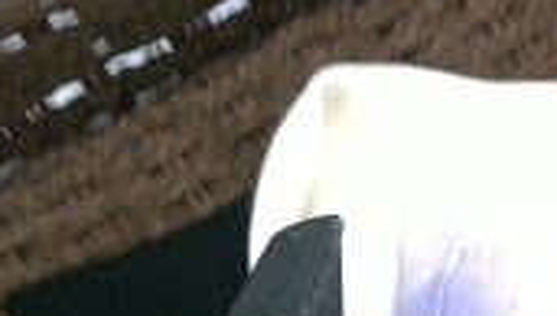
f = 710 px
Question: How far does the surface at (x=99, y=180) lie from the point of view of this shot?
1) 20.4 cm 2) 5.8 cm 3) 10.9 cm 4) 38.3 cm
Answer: 1)

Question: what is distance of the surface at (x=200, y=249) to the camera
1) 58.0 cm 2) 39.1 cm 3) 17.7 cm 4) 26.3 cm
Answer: 3)

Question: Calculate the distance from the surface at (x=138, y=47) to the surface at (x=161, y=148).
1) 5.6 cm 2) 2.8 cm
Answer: 2)

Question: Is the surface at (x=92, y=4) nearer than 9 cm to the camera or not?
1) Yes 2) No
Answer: 2)

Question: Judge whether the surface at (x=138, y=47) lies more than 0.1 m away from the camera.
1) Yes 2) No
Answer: 1)

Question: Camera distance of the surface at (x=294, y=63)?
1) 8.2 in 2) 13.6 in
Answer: 1)

